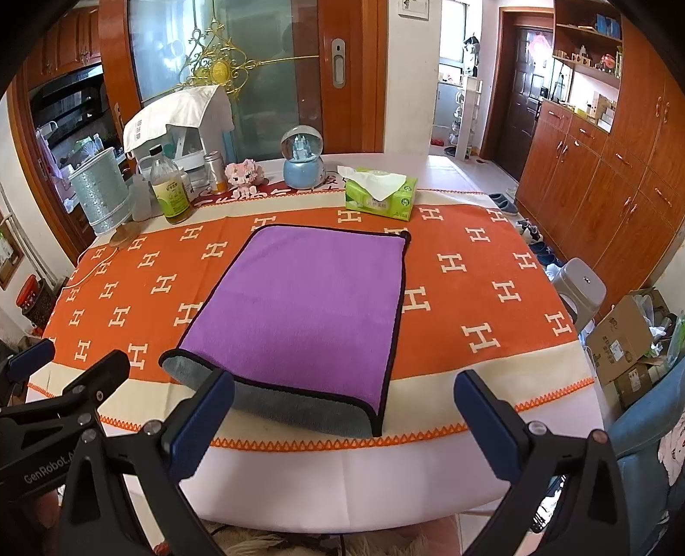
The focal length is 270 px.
How far off is the point at (259, 203) from whoever took this picture? (in cm) Answer in JSON.
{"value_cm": 58}

Looking at this photo, what's the depth of the point at (289, 320)? (in cm) Answer in JSON.
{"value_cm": 36}

What's the camera's distance to the point at (214, 300)? (in cm) Answer in JSON.
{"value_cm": 38}

Work out which of the point at (288, 126) and the point at (472, 86) is closer to the camera. Answer in JSON.
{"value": "point at (288, 126)"}

What is the true 3D distance from the point at (288, 126) to the point at (259, 203)? (in cm) Answer in JSON.
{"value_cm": 38}

depth of the point at (503, 492)
(in cm) Answer in JSON.
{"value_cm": 18}

Camera-to-point at (323, 396) range? (in cm) Answer in JSON.
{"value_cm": 27}

Give me the direct distance from the point at (323, 396) to the point at (214, 300). (in cm) Answer in JSON.
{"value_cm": 23}

